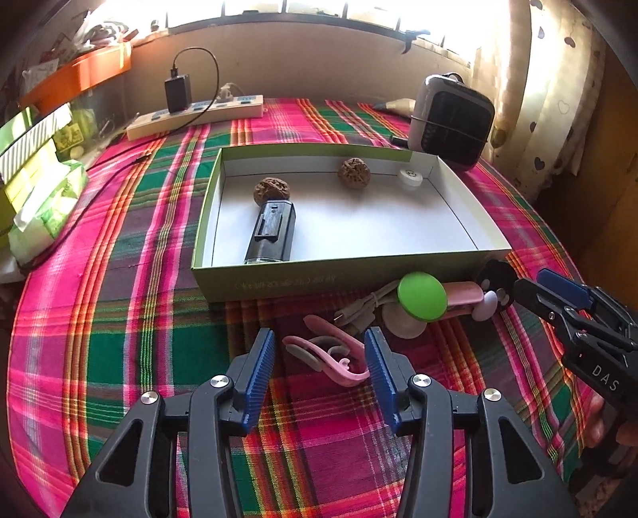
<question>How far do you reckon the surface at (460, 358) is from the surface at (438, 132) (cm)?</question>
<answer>29 cm.</answer>
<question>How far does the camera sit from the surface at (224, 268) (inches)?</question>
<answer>5 in.</answer>
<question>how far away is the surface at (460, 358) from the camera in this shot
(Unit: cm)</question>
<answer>14 cm.</answer>
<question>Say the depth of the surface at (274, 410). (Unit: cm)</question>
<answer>12 cm.</answer>
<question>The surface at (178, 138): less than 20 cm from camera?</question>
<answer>Nope.</answer>
